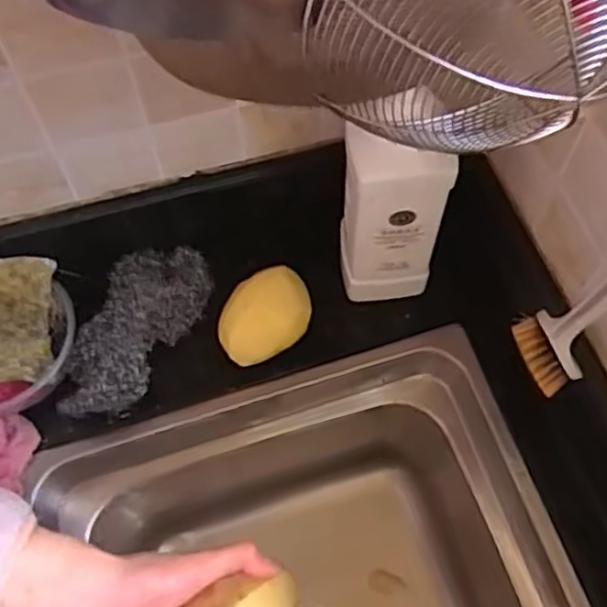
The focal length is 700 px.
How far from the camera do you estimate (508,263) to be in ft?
2.180

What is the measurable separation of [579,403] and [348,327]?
0.721ft

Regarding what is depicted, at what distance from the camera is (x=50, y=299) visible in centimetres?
62.6

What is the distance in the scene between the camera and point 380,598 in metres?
0.787

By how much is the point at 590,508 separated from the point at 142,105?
0.496m

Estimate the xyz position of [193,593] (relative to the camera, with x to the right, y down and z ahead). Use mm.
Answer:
(-71, 188, 472)

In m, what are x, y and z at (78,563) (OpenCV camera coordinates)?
(-0.141, 0.163, 0.459)

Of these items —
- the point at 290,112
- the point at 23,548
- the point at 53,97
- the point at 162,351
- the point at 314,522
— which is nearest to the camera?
the point at 23,548

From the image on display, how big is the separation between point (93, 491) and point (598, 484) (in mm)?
442

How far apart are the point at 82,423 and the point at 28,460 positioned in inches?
2.01

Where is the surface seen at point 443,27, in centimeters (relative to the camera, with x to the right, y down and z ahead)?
(5.9, -11.6, 28.5)

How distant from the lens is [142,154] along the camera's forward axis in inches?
23.02

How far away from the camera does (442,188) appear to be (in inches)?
20.49

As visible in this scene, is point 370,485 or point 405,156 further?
point 370,485

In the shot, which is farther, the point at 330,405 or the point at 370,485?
the point at 370,485

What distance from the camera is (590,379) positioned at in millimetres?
590

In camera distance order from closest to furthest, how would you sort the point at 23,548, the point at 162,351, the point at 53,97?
1. the point at 23,548
2. the point at 53,97
3. the point at 162,351

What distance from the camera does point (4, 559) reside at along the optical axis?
1.410 ft

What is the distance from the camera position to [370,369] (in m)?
0.681

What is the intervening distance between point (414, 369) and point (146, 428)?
25.8 centimetres

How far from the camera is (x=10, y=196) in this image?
0.585 m

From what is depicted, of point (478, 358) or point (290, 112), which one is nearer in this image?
point (290, 112)

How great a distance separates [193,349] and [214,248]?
104mm
